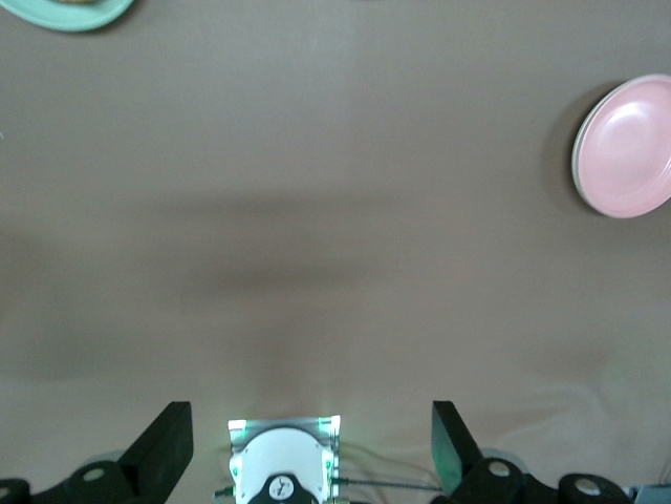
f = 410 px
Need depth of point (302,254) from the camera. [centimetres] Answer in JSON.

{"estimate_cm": 60.5}

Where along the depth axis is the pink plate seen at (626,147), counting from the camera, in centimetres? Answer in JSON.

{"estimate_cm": 60.0}

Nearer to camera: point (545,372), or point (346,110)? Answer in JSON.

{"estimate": "point (346,110)"}

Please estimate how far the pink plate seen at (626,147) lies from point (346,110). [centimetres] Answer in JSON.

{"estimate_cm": 42.4}

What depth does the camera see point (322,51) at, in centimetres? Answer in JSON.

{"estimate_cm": 51.2}

